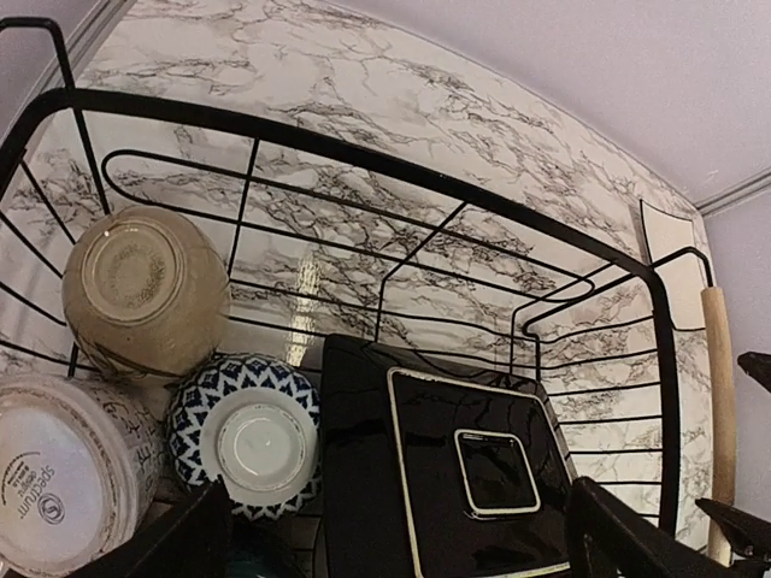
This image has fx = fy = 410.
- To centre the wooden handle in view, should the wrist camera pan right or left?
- right
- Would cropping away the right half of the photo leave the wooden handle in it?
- no
